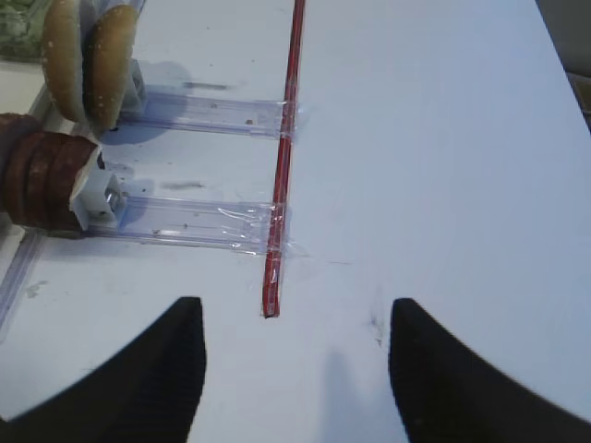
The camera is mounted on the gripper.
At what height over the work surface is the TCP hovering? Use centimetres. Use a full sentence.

To bring its tips level with the work surface, the hand must descend 16.7 cm.

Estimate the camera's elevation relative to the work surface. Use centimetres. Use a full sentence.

The lens's height over the work surface is 28.5 cm.

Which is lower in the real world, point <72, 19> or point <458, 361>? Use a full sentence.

The one that's lower is point <72, 19>.

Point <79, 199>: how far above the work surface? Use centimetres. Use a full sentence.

Measured up from the work surface, point <79, 199> is at 4.1 cm.

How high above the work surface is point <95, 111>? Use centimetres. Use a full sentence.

Point <95, 111> is 4.5 cm above the work surface.

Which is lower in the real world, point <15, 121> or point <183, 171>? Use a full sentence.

Of point <15, 121> and point <183, 171>, point <183, 171> is lower.

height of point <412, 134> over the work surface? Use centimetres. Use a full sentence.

Point <412, 134> is 0.0 cm above the work surface.

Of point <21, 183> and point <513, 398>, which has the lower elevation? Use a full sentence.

Of point <21, 183> and point <513, 398>, point <21, 183> is lower.

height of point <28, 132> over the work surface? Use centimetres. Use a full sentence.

Measured up from the work surface, point <28, 132> is at 6.4 cm.

